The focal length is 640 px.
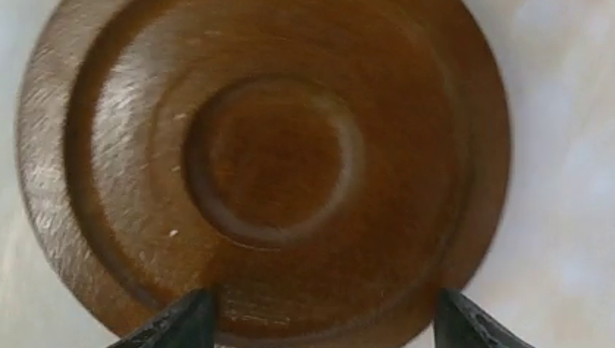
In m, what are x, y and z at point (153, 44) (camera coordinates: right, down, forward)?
(-0.034, -0.028, 0.144)

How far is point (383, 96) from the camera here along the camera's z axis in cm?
14.5

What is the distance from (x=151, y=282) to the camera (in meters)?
0.154

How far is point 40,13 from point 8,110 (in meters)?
0.023

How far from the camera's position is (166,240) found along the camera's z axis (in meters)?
0.152

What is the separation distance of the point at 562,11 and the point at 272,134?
7.4 centimetres

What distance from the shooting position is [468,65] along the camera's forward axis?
146 millimetres

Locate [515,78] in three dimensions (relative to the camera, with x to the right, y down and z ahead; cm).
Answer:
(5.0, -2.3, 15.1)

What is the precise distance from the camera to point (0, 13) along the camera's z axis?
0.473 feet

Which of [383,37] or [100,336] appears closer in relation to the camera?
[383,37]

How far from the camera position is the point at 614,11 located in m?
0.148

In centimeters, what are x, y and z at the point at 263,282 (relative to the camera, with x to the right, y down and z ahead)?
(-1.1, 2.6, 15.4)

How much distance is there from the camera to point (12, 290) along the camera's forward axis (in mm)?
159

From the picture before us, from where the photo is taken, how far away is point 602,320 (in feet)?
0.546

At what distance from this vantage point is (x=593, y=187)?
6.20 inches

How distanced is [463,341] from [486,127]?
0.056m

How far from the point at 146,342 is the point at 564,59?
4.46 inches

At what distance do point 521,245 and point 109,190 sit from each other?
0.103 meters

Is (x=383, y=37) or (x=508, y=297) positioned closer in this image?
(x=383, y=37)

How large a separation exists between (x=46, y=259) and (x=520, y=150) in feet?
0.392
